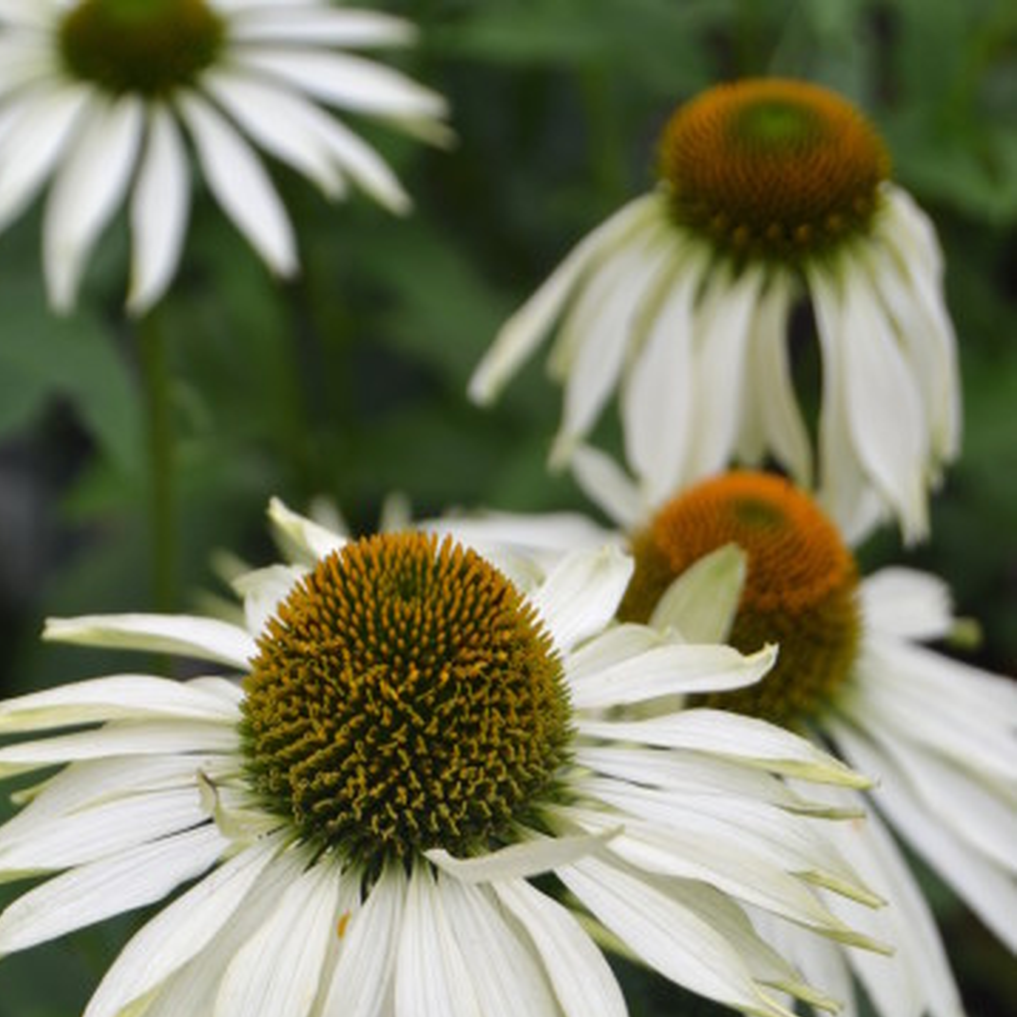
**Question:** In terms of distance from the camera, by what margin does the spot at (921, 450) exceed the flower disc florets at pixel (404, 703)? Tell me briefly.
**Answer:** It's 2.9 inches deeper.

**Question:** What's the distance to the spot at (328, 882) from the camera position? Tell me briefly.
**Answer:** 11.4 inches, roughly.

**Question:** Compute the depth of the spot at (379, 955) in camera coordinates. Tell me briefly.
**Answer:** Roughly 11.0 inches from the viewpoint.

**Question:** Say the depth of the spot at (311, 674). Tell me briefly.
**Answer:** Around 11.9 inches.

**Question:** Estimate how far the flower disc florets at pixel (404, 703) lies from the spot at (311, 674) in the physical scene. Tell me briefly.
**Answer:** It comes to 0.4 inches.

